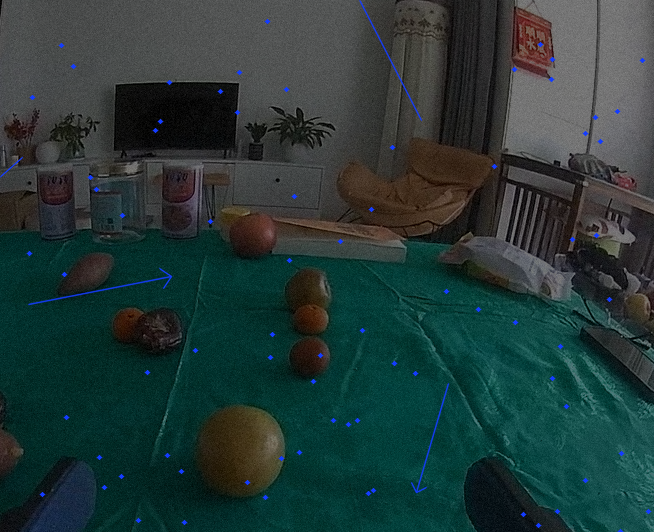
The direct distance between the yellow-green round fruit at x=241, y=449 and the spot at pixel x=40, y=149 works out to 319 centimeters.
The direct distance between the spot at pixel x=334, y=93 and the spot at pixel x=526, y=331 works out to 281 centimeters.
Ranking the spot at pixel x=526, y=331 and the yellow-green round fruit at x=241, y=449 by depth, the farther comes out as the spot at pixel x=526, y=331.
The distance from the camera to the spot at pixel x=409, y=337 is 44 centimeters.
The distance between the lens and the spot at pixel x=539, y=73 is 235 centimeters.
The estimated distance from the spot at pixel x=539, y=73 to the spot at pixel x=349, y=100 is 133 centimeters.
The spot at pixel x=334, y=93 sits 298 centimeters from the camera.
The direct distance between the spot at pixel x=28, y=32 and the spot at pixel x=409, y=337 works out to 340 centimeters.
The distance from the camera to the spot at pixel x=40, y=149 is 255 centimeters.
